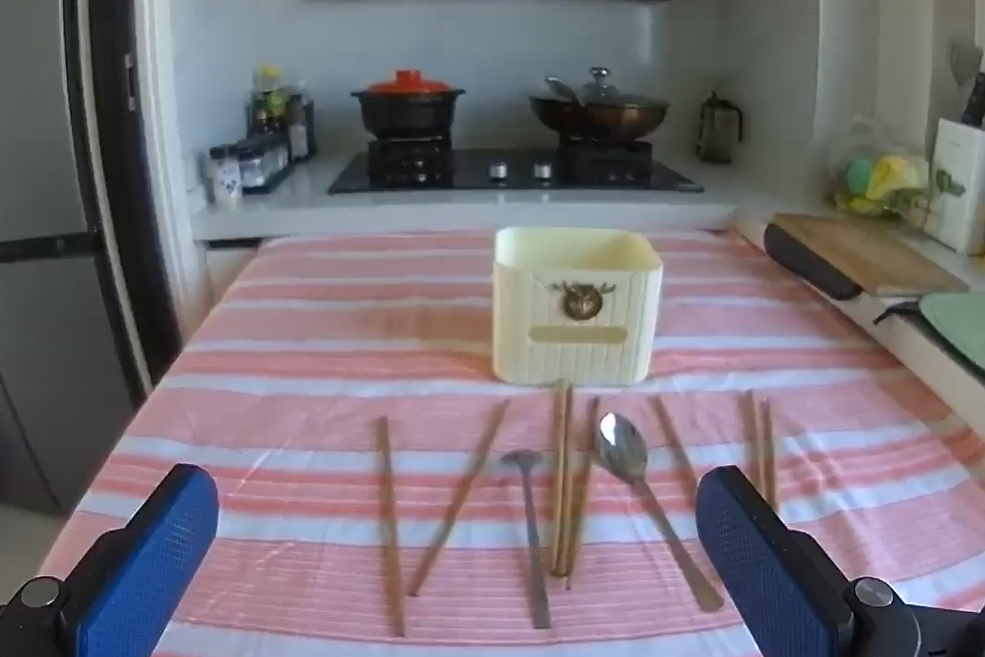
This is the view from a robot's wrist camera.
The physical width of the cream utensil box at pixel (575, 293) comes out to 6.2 inches.
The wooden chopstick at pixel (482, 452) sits 18.5 inches from the camera.
